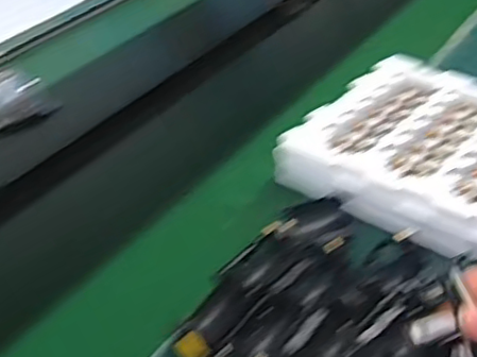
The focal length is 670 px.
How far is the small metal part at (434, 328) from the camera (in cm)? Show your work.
Edge pixels: (409, 336), (458, 321)
Actual size: about 3.2 cm
Size in pixels = sqrt((458 - 409)^2 + (336 - 321)^2) = 51 px
Depth = focal length * actual size / size in pixels = 670 * 3.2 / 51 = 42.0 cm
